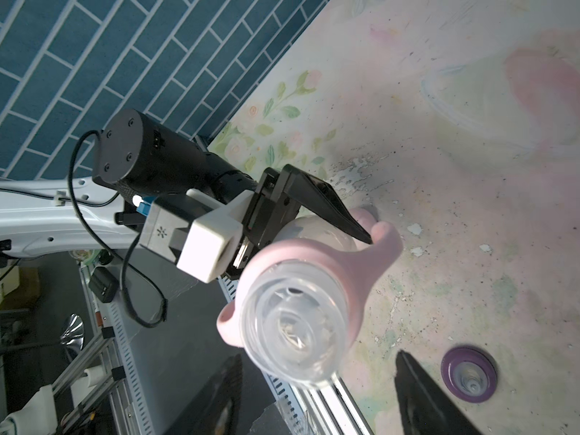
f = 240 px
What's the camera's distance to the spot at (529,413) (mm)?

About 284 mm.

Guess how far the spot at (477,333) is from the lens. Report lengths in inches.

About 12.8 in.

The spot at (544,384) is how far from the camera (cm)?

About 28.2 cm.

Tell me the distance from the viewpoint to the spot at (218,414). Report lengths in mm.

About 74 mm.

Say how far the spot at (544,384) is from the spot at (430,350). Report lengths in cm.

About 13.7 cm.

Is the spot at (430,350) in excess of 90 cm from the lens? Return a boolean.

False

